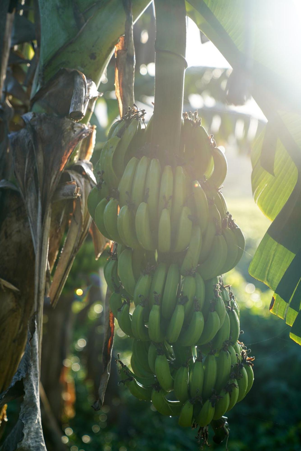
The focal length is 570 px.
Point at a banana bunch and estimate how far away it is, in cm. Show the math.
Pixel: (171, 269)
Opposite edges: (142, 111), (201, 425)
Span in the image = sqrt((201 - 142)^2 + (425 - 111)^2) = 319 px
Physical span: about 73.0 cm
Depth = focal length * physical span / span in the image = 570 * 73.0 / 319 = 130.4 cm
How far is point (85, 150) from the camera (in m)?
1.576
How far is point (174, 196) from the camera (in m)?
1.254
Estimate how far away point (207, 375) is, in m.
1.283
